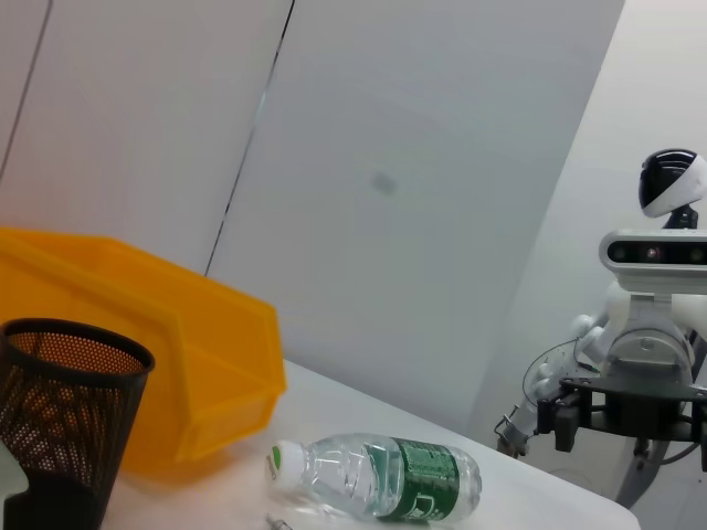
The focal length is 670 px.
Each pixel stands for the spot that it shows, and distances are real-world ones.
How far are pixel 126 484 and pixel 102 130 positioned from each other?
1.123ft

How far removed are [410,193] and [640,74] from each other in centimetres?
193.2

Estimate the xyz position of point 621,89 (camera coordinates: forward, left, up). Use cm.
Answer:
(244.4, -98.9, 64.1)

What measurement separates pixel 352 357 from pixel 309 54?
40.7cm

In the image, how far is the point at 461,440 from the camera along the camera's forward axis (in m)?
0.786

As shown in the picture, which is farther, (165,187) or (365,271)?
(365,271)

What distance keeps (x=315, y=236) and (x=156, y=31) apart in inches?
13.29

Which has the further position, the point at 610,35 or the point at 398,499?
the point at 610,35

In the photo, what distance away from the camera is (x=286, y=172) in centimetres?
91.0

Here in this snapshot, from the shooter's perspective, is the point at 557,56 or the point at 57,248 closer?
the point at 57,248

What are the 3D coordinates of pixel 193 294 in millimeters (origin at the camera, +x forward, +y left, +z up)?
(586, 132, -23)

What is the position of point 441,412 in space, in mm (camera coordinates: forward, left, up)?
(871, -123, -187)

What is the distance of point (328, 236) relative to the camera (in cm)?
89.8

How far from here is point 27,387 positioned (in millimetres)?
340

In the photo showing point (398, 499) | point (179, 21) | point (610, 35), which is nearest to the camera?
point (398, 499)

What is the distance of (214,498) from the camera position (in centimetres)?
47.2

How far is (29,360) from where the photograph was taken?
1.106 feet

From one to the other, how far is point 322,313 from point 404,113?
0.284 meters

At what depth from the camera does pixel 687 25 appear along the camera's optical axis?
2414mm

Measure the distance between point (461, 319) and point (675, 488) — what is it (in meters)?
1.331

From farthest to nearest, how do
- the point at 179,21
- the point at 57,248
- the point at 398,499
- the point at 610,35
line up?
1. the point at 610,35
2. the point at 179,21
3. the point at 57,248
4. the point at 398,499

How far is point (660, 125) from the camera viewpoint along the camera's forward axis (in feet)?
7.957

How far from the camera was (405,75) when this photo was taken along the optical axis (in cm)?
86.8
